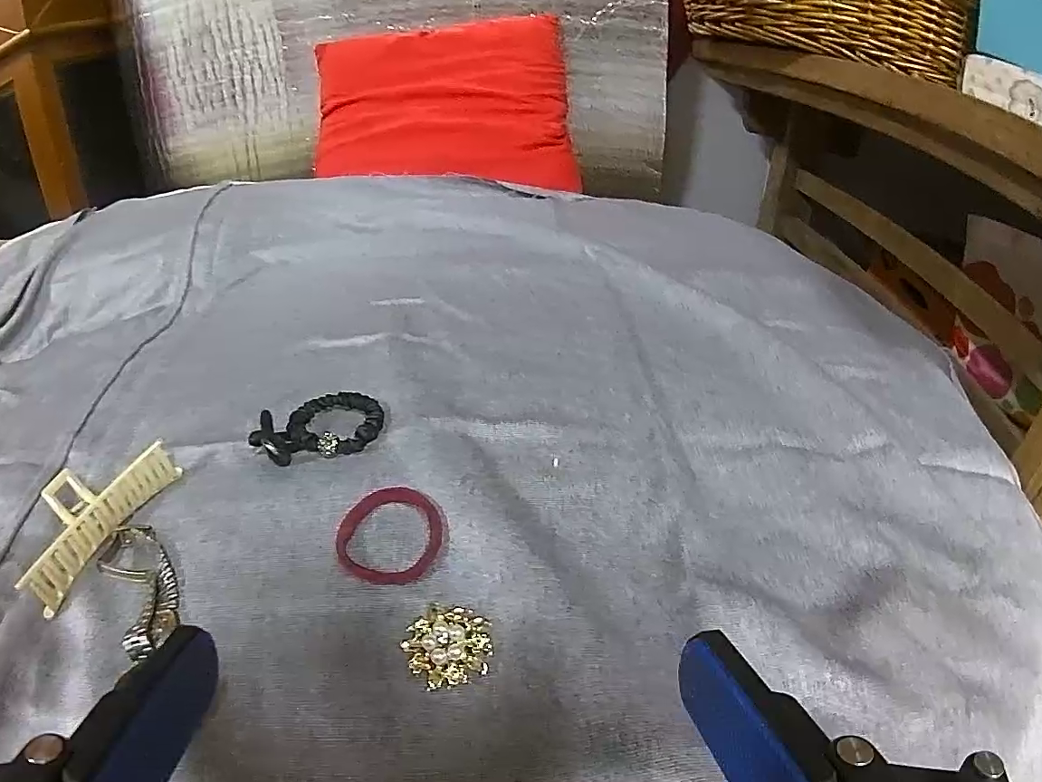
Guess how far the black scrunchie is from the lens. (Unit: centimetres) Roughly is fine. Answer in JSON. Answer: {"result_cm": 34}
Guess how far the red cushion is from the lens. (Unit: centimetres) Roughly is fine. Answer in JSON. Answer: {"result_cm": 71}
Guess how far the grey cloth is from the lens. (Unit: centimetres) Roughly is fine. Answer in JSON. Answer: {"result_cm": 32}
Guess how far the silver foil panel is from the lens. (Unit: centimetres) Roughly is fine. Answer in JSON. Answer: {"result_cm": 72}
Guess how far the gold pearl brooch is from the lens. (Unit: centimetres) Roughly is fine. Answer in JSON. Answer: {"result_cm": 22}
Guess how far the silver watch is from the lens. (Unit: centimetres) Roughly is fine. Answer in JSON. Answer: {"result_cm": 25}
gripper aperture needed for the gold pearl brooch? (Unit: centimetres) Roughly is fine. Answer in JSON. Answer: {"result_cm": 4}
